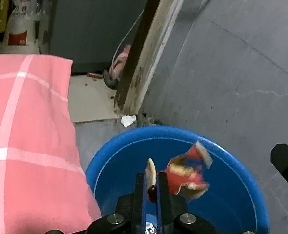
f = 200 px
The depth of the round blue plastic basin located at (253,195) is 268 mm.
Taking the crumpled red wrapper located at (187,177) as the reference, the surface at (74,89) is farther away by 908 mm.
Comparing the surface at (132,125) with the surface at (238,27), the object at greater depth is the surface at (132,125).
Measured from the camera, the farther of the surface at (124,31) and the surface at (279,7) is the surface at (124,31).
